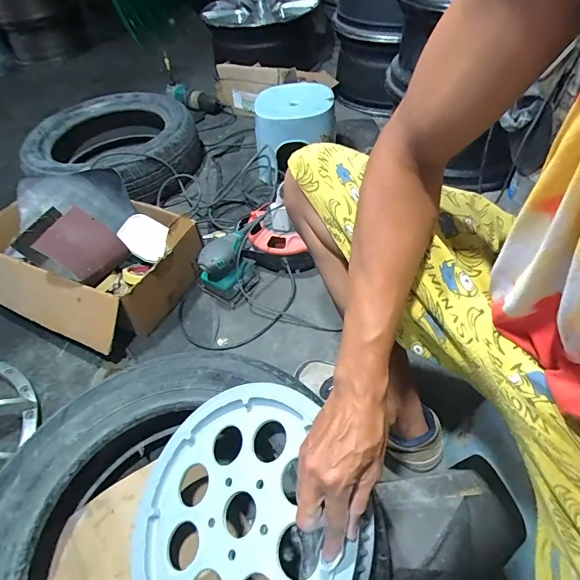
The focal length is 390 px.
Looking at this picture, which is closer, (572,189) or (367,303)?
(572,189)

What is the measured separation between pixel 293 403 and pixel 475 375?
219 millimetres

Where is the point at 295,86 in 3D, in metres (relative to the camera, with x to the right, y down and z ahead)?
(0.016, -0.624, 1.192)

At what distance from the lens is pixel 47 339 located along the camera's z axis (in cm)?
86.2

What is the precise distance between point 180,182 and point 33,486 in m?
0.85

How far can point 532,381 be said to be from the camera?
1.038ft

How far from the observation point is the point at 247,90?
54.67 inches

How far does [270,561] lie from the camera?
42.3 centimetres

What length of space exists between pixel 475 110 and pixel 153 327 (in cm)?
75.6

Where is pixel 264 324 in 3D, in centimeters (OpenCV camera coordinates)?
(-5.5, 7.5, 84.4)

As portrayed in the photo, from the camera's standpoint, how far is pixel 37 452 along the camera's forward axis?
0.55 metres

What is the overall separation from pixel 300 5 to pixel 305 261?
129.7 centimetres

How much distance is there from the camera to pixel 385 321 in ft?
1.21

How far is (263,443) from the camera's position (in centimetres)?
55.8

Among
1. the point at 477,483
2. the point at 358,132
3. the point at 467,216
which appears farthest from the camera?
the point at 358,132

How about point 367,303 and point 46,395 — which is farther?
point 46,395

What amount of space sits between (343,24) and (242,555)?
1.50 meters

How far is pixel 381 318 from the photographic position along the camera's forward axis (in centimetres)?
36.8

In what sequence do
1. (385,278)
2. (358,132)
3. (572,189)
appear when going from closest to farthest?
(572,189), (385,278), (358,132)

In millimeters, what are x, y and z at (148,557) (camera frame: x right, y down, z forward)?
(-178, 336, 488)

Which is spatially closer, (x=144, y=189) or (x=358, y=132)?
(x=144, y=189)

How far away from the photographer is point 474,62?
0.807 ft

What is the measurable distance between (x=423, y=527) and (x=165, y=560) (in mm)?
361
